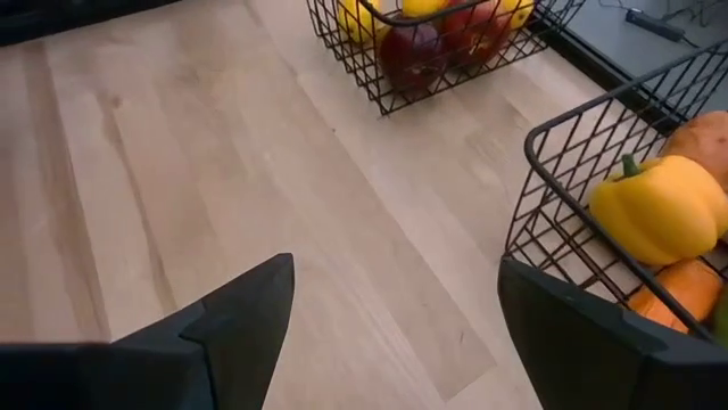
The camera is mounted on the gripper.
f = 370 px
Q1. I need to line up with the yellow pepper at (658, 205). How far sideways? Answer in metres.
A1. 0.201m right.

Q2. What depth would a depth sensor at the camera report for the yellow pepper at (658, 205)? Answer in metres.
A2. About 0.265m.

